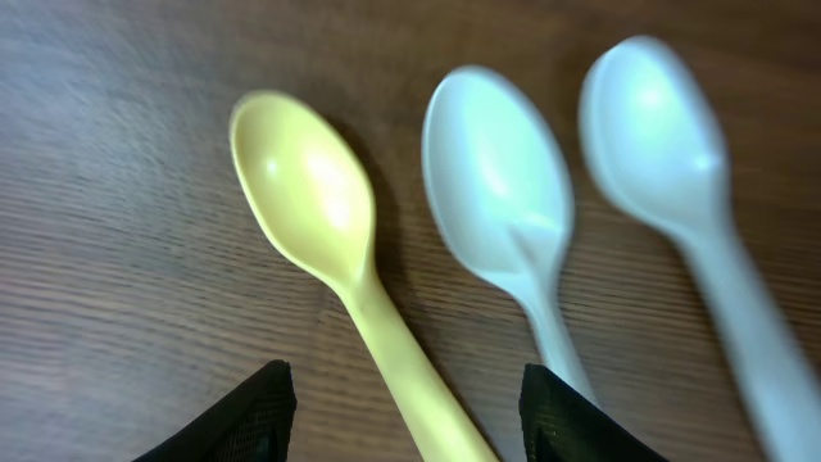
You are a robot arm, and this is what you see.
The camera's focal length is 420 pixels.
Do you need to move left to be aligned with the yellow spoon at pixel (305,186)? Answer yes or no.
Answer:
Yes.
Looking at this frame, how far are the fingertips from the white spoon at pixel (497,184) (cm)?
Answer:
5.7 cm.
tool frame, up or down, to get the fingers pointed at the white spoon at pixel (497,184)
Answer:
Up.
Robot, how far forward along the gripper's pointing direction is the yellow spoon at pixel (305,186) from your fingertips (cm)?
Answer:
3.9 cm.
